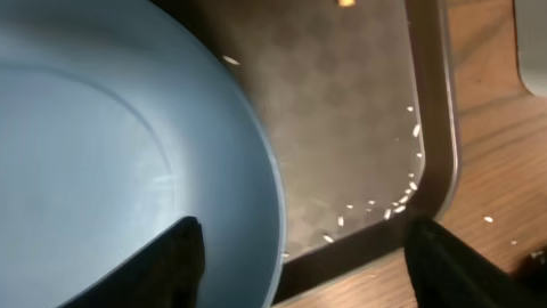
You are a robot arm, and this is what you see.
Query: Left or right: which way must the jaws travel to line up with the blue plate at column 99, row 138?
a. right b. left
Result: b. left
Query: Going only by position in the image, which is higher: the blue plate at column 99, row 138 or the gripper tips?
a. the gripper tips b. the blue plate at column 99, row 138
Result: b. the blue plate at column 99, row 138
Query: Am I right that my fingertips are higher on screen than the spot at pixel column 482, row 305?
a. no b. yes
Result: b. yes
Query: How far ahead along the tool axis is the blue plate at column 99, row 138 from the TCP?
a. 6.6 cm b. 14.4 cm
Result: a. 6.6 cm
